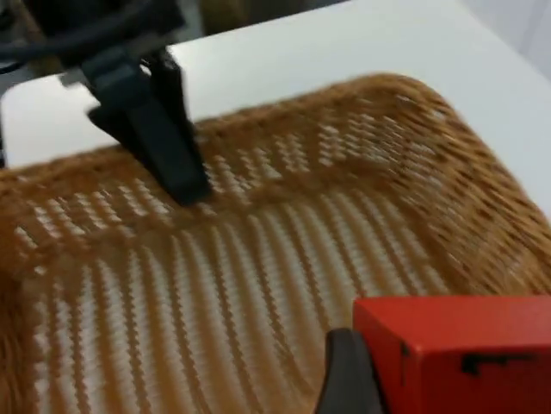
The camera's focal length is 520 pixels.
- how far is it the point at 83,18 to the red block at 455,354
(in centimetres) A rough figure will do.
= 24
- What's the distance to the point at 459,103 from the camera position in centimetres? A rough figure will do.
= 66
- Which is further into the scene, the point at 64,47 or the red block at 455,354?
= point at 64,47
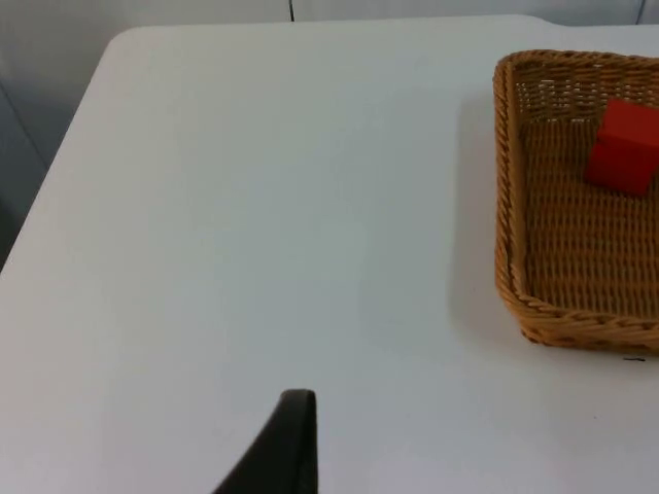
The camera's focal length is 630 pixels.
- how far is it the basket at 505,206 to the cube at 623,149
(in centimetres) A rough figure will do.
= 11
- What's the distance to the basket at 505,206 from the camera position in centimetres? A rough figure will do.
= 45
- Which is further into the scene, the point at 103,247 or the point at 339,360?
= point at 103,247
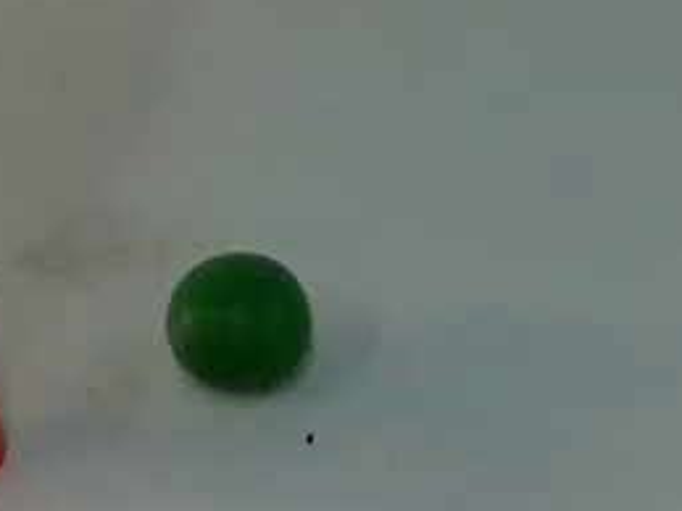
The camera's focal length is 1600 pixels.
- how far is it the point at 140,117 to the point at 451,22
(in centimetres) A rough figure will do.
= 12
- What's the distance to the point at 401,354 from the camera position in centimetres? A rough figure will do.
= 51
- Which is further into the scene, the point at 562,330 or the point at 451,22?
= point at 451,22
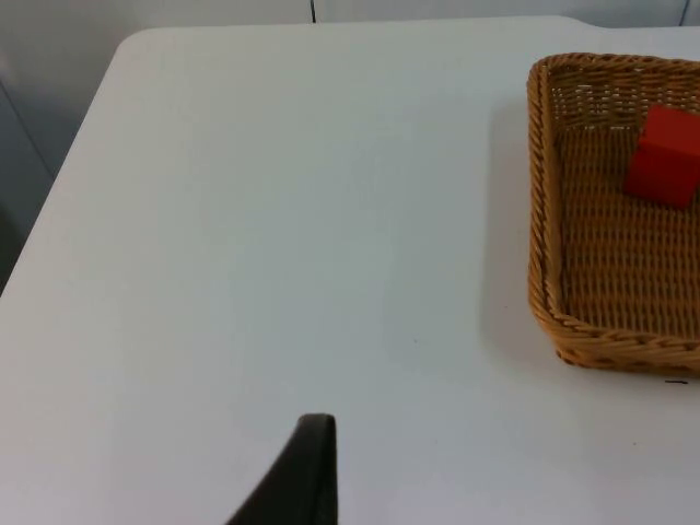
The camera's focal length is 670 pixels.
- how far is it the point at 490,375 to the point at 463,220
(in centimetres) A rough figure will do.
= 14
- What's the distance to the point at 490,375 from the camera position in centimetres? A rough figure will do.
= 45
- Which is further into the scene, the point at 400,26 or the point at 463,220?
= point at 400,26
